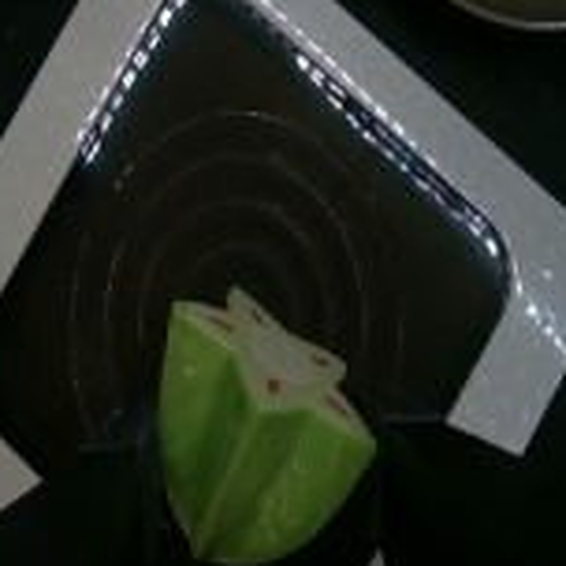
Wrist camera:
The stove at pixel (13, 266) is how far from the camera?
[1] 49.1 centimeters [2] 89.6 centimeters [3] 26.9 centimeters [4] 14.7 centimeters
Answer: 4
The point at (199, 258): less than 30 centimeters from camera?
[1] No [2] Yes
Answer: 2
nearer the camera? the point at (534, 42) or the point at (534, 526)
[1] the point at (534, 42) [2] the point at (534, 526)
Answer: 2
